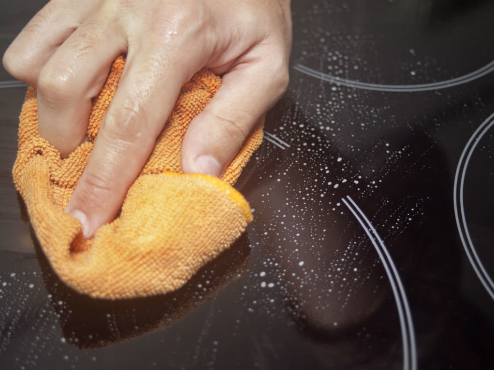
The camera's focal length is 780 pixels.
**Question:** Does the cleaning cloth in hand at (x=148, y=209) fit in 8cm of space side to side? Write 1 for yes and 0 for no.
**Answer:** 0

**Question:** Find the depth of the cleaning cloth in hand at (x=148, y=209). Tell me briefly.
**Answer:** The cleaning cloth in hand at (x=148, y=209) appears at a camera distance of 47.4cm.

